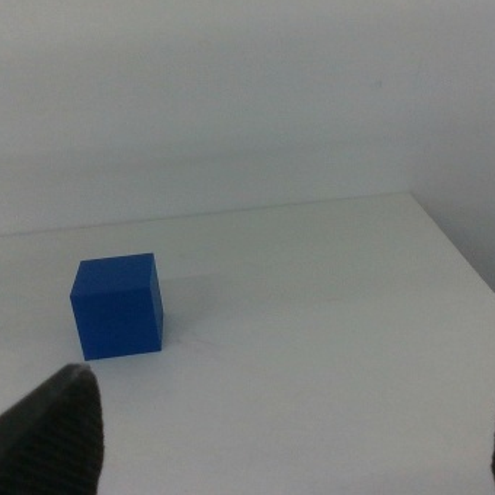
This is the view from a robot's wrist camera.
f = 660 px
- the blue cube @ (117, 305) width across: 5.7 centimeters
